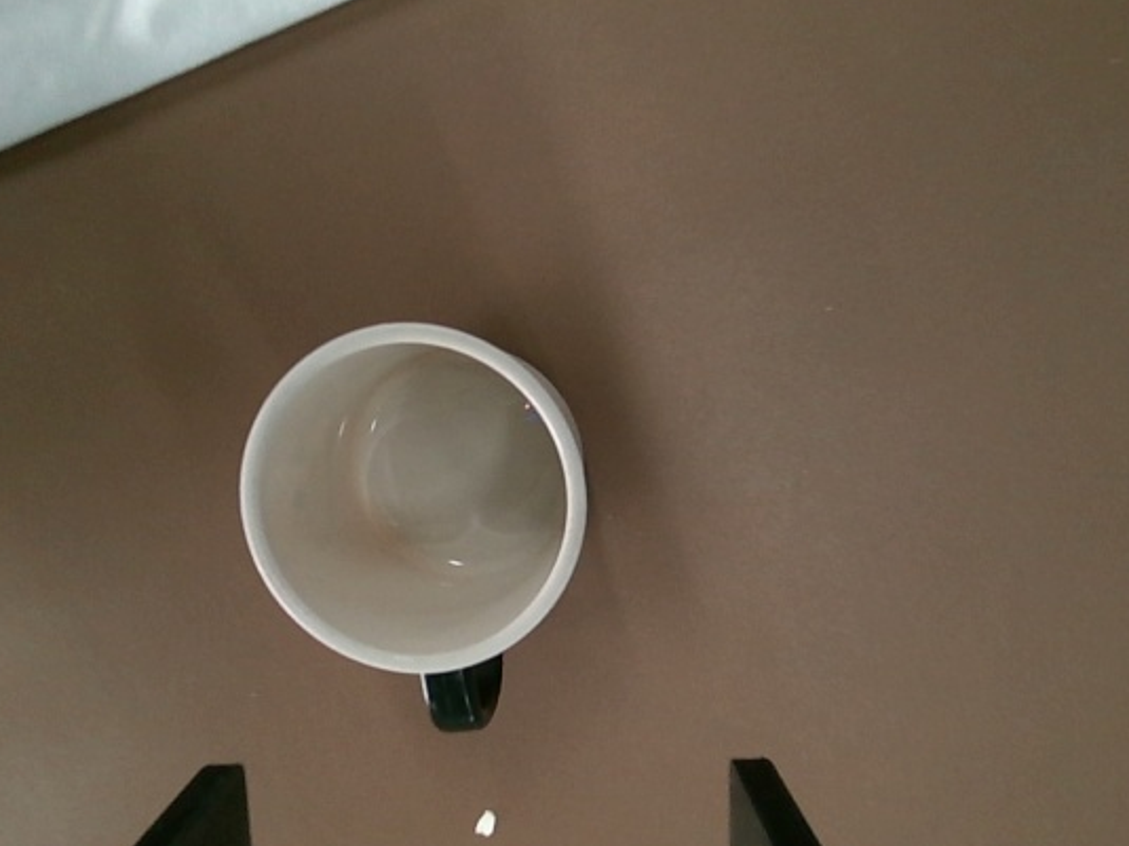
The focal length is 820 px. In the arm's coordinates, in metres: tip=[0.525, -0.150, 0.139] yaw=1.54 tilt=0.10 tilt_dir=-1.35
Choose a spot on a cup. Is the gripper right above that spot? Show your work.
Cup: pixel (416, 484)
Going straight down, the gripper lands at: (550, 580)
Offset right in the image ≈ -0.050 m
Offset up in the image ≈ 0.036 m
Image right, in the arm's axes = (cos(yaw), sin(yaw)) = (cos(1.54), sin(1.54)) = (0.031, 1.000)
Image up, in the arm's axes = (-sin(yaw), cos(yaw)) = (-1.000, 0.031)
Move = offset right × image right + offset up × image up = -0.050 × (0.031, 1.000) + 0.036 × (-1.000, 0.031) = (-0.038, -0.049) m
New position = tip + move = (0.525, -0.150) + (-0.038, -0.049) = (0.487, -0.199) m
Length of the move = √((-0.038)² + (-0.049)²) = 0.062 m
Lined up (within 0.02 m)? 0.062 ≥ 0.02, so no
